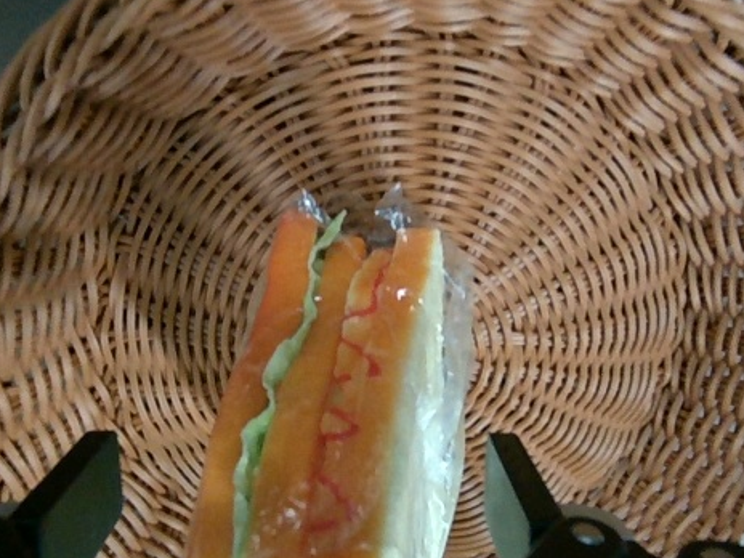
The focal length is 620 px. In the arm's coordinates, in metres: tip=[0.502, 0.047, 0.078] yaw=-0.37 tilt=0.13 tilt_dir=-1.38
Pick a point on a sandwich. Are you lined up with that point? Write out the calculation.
Sandwich: at (326, 449)
Where the gripper would land: (307, 446)
Gap right in the image ~ 0.005 m
Gap up in the image ~ 0.013 m
Image right, in the arm's axes = (cos(yaw), sin(yaw)) = (cos(-0.37), sin(-0.37)) = (0.932, -0.362)
Image up, in the arm's axes = (-sin(yaw), cos(yaw)) = (0.362, 0.932)
Move = gap right * image right + gap up * image up = 0.005 * (0.932, -0.362) + 0.013 * (0.362, 0.932) = (0.009, 0.010) m
New position = tip + move = (0.502, 0.047) + (0.009, 0.010) = (0.511, 0.057) m
Distance to move = sqrt(0.009**2 + 0.010**2) = 0.013 m
Lined up (within 0.02 m)? 0.013 < 0.02, so yes
